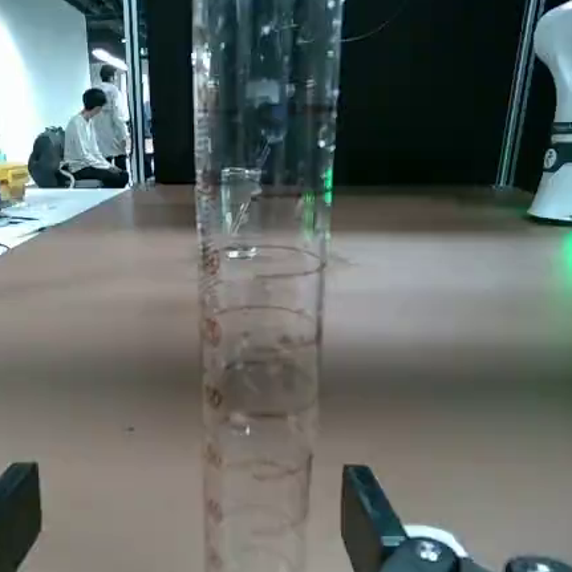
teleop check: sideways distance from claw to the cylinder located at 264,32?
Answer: 0.7 in to the right.
